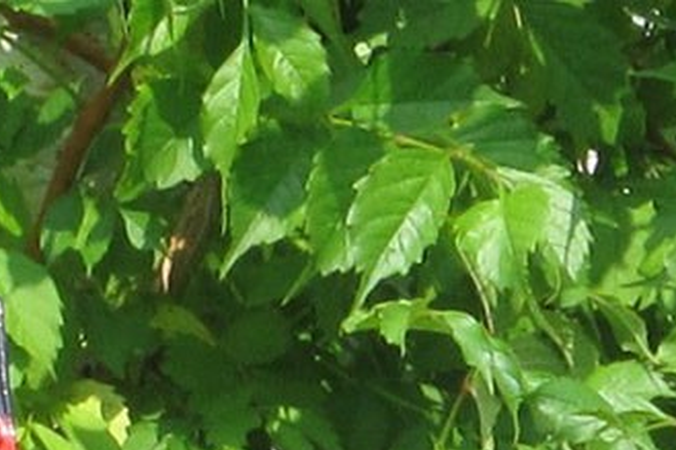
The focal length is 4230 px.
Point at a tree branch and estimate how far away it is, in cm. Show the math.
Position in the image: (77, 148)
Edges: (25, 249), (122, 68)
Apparent span = √((122 - 25)² + (249 - 68)²) = 205 px
True span ≈ 7.3 cm
Distance from the camera = focal length · true span / apparent span = 4230 · 7.3 / 205 = 150.6 cm
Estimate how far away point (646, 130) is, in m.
1.56
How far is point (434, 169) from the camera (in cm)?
139.6
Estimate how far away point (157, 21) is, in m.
1.40
